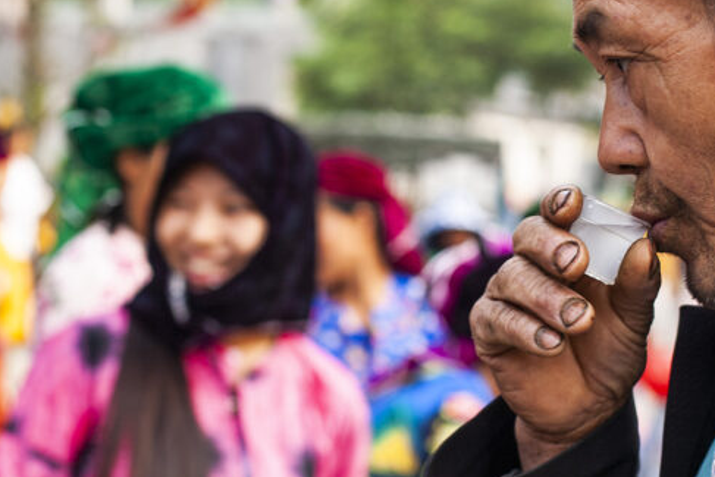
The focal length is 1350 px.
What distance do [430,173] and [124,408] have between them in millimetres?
10082

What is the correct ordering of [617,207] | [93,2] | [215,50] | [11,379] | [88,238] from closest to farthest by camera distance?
[617,207], [88,238], [11,379], [93,2], [215,50]

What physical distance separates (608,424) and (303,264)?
1581 millimetres

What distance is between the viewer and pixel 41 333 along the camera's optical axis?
14.4 feet

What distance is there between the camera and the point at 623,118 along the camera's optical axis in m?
1.35

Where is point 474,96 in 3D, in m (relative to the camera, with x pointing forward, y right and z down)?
(32.76, 2.85, -3.46)

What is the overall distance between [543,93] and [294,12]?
8219 mm

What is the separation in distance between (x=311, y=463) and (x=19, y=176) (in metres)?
3.69

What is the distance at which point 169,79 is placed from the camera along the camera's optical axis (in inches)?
168

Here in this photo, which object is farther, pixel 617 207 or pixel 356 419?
pixel 356 419

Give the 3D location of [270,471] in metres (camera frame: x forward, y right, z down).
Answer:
(2.81, -0.18, 0.49)

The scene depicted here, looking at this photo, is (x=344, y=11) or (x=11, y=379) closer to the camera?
(x=11, y=379)

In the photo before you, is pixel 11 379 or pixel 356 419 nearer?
pixel 356 419

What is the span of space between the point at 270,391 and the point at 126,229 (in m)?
1.67

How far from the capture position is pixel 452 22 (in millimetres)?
31854

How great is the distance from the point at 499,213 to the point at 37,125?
175 inches

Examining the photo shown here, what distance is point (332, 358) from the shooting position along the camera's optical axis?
313 cm

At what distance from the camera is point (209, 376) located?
2.88 m

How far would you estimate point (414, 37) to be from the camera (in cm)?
3236

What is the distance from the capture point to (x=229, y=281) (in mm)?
2922

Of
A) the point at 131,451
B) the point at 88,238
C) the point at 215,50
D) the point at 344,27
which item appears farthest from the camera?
the point at 344,27

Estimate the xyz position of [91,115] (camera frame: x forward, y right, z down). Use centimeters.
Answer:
(442, -87, -41)

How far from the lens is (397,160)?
13.0 metres
